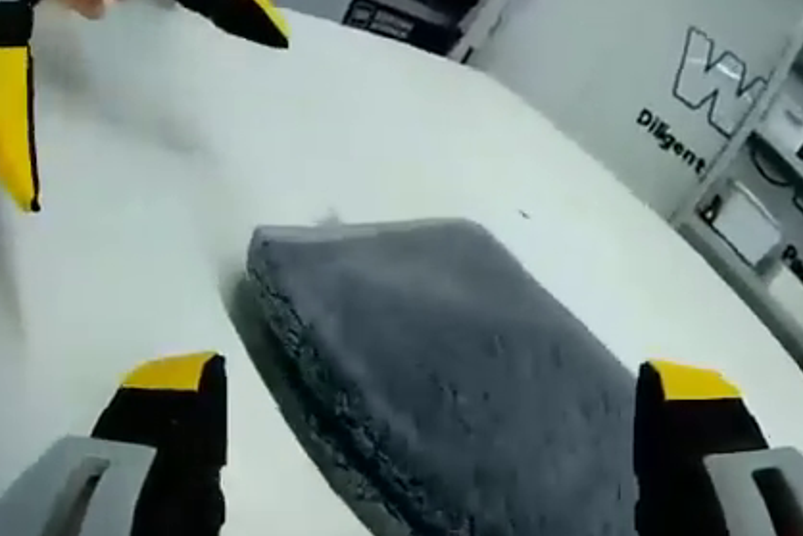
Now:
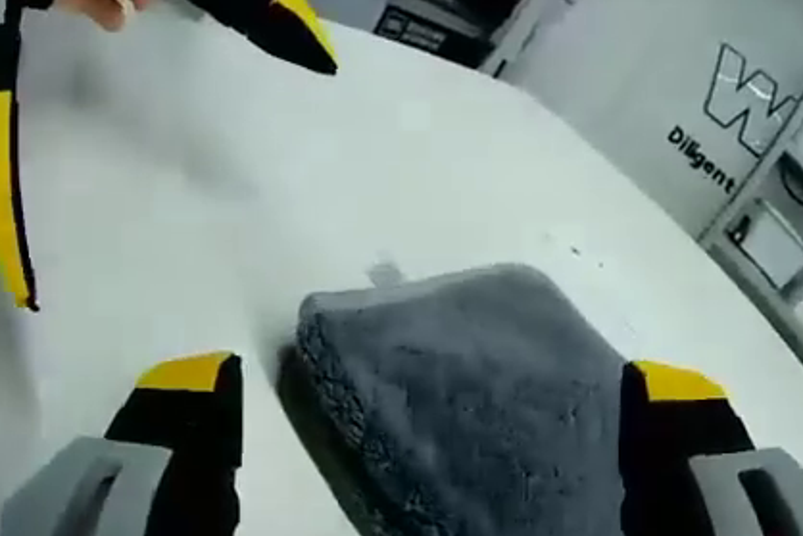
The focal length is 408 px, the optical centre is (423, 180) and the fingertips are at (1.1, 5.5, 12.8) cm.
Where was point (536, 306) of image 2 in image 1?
[482, 260]
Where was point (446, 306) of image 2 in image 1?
[392, 250]
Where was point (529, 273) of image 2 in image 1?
[473, 229]
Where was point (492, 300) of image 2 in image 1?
[438, 250]
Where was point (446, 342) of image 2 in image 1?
[394, 283]
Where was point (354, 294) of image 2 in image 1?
[300, 230]
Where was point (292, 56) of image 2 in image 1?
[248, 34]
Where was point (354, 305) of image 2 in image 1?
[300, 239]
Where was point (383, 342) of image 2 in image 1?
[331, 276]
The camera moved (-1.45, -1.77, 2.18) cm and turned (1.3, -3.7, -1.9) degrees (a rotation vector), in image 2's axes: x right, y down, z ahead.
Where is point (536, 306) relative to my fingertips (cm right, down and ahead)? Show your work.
In image 1: (482, 260)
Lens distortion: too large to triangulate
Estimated depth ~ 20.6 cm
Right of the camera ~ 6.1 cm
Down from the camera ~ 6.8 cm
From the fingertips = (right, down, depth) - fingertips = (6.1, 6.8, 20.6) - (1.1, 5.5, 12.8) = (5.0, 1.3, 7.8) cm
Between the fingers? no
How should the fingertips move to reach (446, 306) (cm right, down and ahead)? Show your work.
In image 1: (392, 250)
Lens distortion: too large to triangulate
Estimated depth ~ 17.1 cm
Right of the camera ~ 1.0 cm
Down from the camera ~ 5.5 cm
From the fingertips = (right, down, depth) - fingertips = (1.0, 5.5, 17.1) - (1.1, 5.5, 12.8) = (-0.1, 0.0, 4.3) cm
Between the fingers? no
